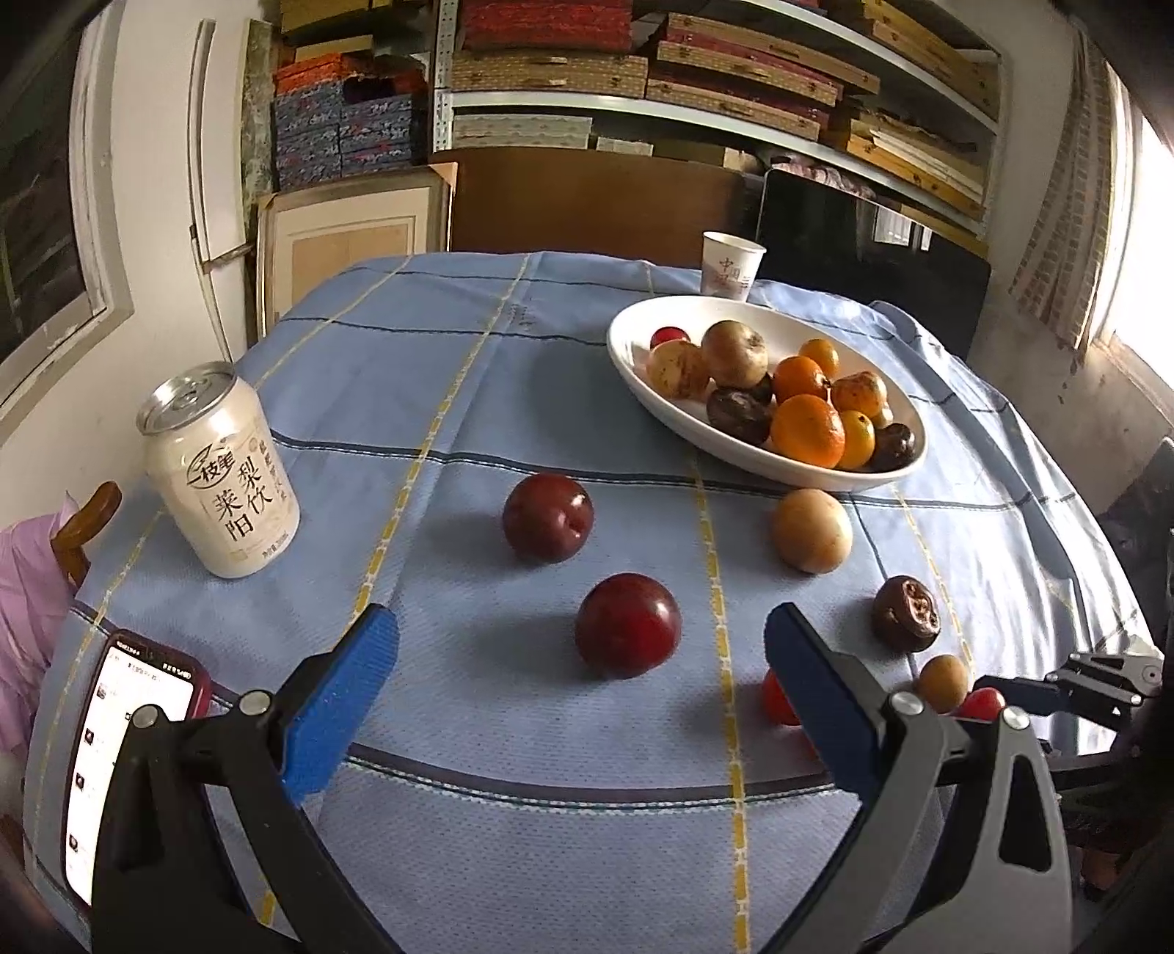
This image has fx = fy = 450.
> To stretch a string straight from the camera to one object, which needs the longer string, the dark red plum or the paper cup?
The paper cup.
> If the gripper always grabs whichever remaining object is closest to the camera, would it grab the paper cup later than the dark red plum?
Yes.
